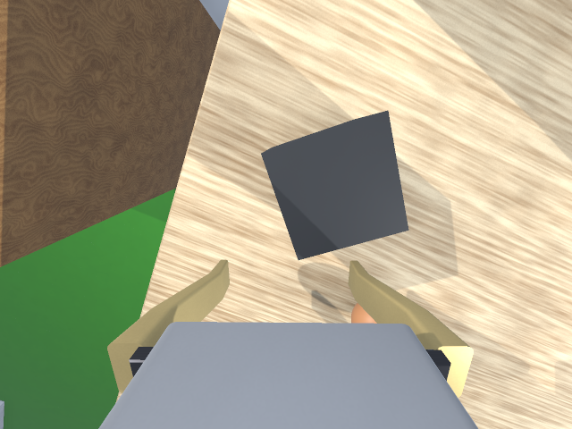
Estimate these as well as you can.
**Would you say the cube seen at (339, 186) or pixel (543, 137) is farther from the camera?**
pixel (543, 137)

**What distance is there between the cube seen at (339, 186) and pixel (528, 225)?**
~0.187 m

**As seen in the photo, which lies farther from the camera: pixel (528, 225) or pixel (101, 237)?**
pixel (101, 237)

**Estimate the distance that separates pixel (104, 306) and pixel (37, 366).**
~0.716 m

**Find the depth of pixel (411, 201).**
~0.187 m

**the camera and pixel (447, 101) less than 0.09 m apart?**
no

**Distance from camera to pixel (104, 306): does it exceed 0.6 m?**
yes

